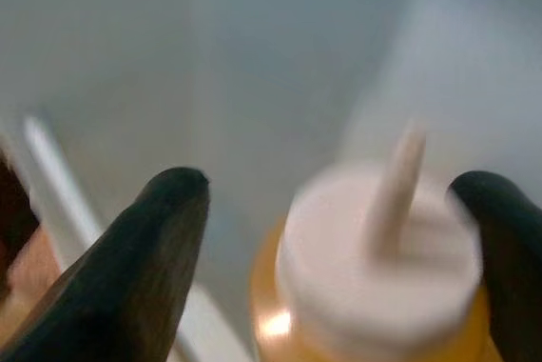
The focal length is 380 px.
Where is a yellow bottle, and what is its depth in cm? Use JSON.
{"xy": [340, 340], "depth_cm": 6.4}
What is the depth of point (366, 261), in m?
0.07
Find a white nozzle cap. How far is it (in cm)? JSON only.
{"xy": [378, 259], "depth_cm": 6.9}
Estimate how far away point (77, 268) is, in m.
0.06
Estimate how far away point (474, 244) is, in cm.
7.6
